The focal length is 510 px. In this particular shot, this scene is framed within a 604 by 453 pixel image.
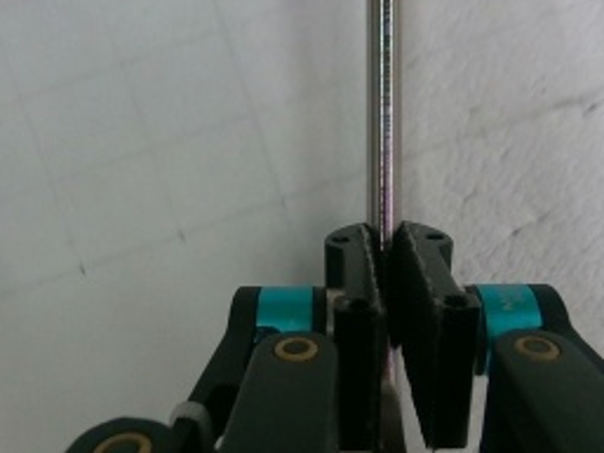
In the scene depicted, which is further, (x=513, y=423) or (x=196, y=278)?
(x=196, y=278)

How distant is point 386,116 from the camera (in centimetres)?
11.4

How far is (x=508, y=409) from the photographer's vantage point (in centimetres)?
6.2

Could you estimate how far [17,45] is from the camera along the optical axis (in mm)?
118

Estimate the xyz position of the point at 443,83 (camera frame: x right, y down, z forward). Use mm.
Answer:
(32, -32, 115)

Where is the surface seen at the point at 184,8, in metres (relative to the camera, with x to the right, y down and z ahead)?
(-0.026, -0.048, 0.117)

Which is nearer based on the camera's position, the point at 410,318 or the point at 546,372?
the point at 546,372

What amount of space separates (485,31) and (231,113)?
60 millimetres

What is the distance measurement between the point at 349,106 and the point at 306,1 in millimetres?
25

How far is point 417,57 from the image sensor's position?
0.115m

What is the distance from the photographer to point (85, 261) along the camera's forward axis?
0.118 m

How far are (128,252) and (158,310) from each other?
1.5 cm

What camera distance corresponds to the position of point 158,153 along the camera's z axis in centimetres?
11.7

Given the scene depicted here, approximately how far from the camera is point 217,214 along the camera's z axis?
0.384 feet

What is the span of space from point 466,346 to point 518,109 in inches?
2.61

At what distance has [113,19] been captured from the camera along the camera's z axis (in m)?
0.117

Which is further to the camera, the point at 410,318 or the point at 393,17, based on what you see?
the point at 393,17

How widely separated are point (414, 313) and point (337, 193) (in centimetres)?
4.1

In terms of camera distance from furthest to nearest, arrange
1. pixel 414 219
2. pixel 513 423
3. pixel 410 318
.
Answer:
pixel 414 219, pixel 410 318, pixel 513 423

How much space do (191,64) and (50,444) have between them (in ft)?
0.305

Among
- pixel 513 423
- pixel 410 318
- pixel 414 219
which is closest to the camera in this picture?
pixel 513 423

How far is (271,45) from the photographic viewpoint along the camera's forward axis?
116 mm

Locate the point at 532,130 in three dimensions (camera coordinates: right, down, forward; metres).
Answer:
(0.052, -0.022, 0.114)
